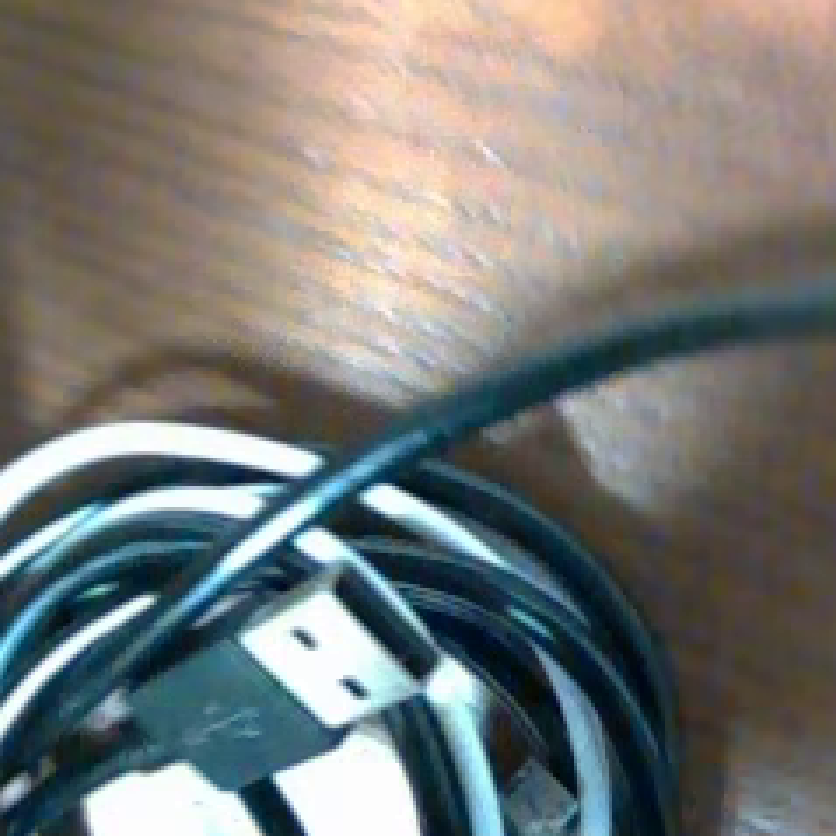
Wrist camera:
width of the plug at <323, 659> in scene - 0.6 inches.
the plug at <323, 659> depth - 4.2 inches.
